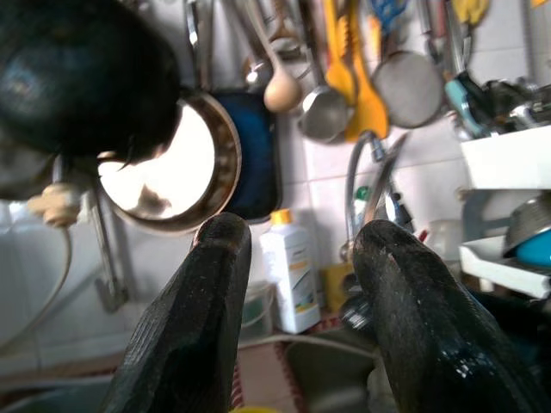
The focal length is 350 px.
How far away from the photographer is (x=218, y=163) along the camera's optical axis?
1.997 feet

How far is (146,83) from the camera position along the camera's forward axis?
1.780ft

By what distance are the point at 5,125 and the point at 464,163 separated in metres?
0.881

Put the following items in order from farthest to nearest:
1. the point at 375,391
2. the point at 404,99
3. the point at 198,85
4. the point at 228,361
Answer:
the point at 404,99 > the point at 198,85 > the point at 375,391 > the point at 228,361

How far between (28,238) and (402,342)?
0.756m

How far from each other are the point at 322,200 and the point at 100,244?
1.465 feet

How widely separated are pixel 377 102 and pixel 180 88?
0.394 metres

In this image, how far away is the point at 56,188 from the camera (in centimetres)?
48.0

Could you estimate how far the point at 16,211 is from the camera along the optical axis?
2.096 ft

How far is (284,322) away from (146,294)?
0.278 m

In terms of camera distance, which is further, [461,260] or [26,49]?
[461,260]

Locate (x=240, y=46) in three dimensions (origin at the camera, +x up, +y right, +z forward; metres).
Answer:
(0.321, -0.075, 0.695)

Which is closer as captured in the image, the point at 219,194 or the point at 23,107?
the point at 23,107

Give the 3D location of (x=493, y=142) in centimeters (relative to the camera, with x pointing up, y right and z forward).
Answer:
(10.8, 37.4, 59.4)

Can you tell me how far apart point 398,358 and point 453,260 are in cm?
75.1

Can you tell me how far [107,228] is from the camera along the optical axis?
65.2 cm

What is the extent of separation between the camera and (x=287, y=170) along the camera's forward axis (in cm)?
73.0

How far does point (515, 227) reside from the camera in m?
0.692

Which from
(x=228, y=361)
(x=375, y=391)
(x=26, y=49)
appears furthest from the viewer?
(x=375, y=391)

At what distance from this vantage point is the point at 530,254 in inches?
26.03

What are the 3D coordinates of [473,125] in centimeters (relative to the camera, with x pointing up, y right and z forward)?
(13.9, 34.2, 59.8)

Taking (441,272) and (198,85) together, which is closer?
(441,272)

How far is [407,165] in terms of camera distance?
0.778 metres
